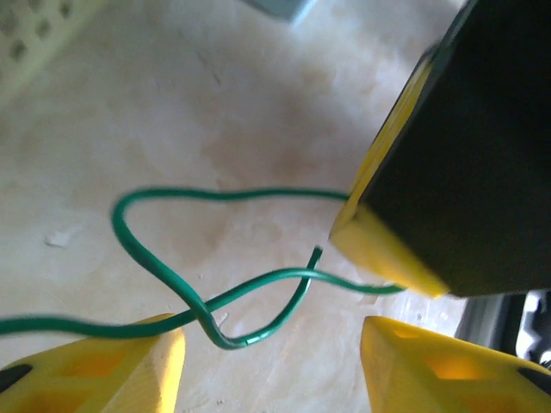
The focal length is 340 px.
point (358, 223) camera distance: 8.5cm
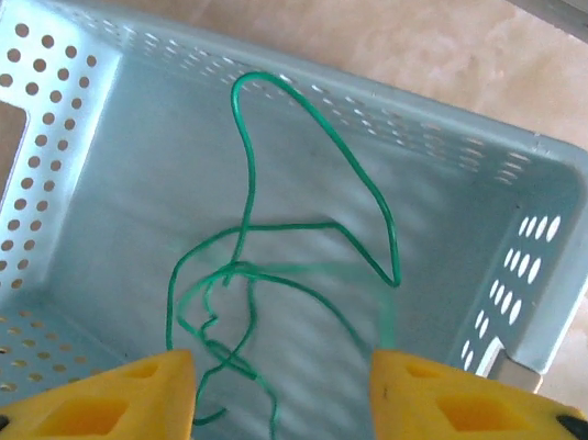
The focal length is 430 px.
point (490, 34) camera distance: 21.1cm
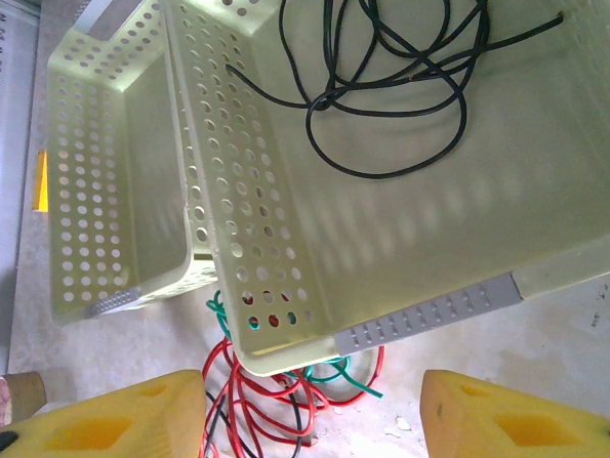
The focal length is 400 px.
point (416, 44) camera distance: 25.4cm
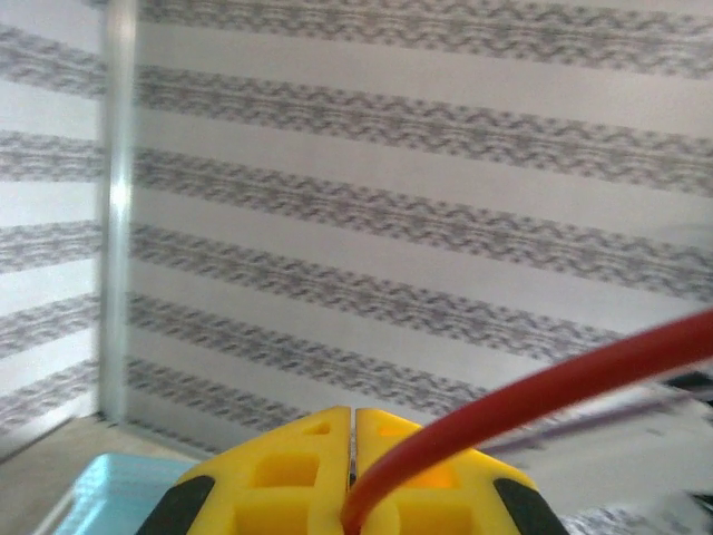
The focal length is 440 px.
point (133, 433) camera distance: 82.5cm
